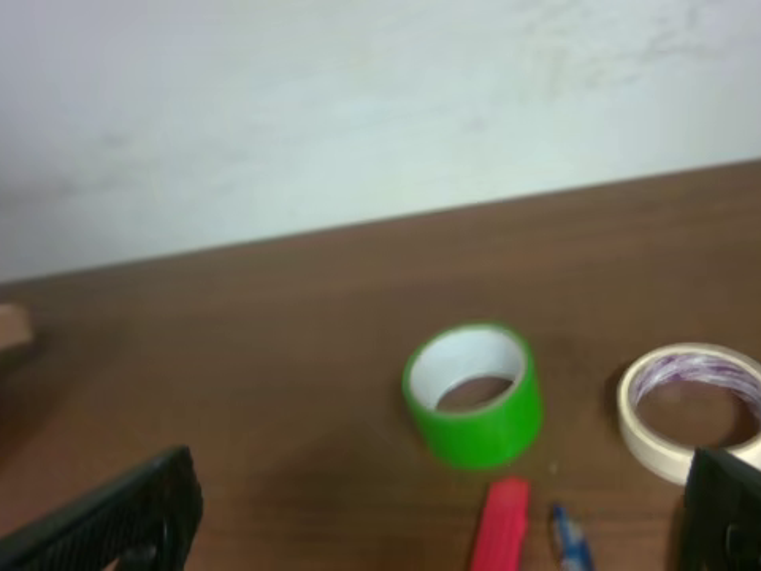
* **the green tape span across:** 8.1 cm.
